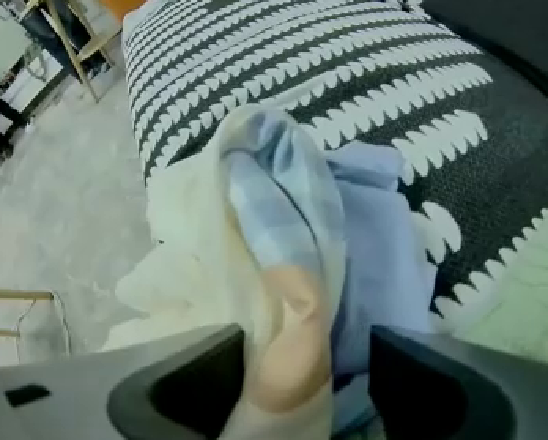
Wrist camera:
Q1. Tell me the distance from the camera to the point at 484,152. Reply in plain English.
A1. From the lens, the point at 484,152 is about 14.9 cm away.

Q2. Looking at this photo, would you say the point at 142,218 is nearer to the camera than the black-and-white patterned sofa seat seen at 317,65? If it isn't there, say "None".
A2. no

Q3. How far off is the point at 405,193 from whoever took this picture? Reply in plain English.
A3. The camera is separated from the point at 405,193 by 15.8 cm.

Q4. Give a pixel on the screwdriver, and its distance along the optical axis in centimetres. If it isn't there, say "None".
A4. None

